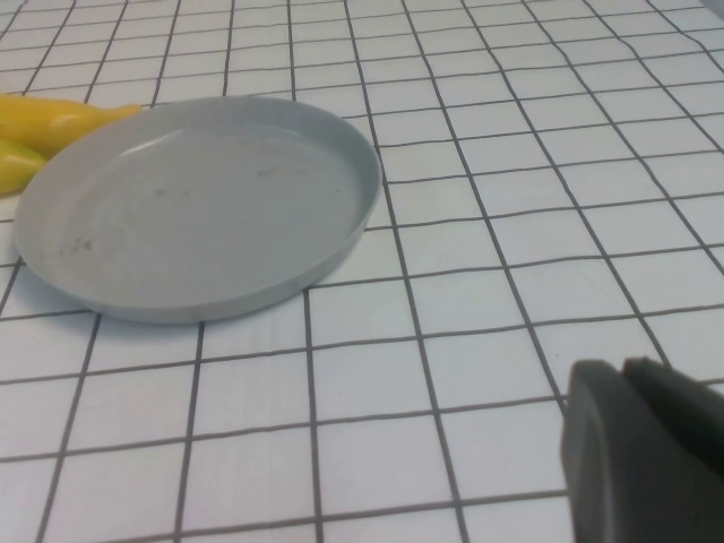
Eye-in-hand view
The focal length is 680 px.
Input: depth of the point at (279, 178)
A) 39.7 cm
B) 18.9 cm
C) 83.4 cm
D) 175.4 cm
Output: A
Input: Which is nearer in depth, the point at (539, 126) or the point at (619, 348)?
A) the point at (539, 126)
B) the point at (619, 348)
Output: B
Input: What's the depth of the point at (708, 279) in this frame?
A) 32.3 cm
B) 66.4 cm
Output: A
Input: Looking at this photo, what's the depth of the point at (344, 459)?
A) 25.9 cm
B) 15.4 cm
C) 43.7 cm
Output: A
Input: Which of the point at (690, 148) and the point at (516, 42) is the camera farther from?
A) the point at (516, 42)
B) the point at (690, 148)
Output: A
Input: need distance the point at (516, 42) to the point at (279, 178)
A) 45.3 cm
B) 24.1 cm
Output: B
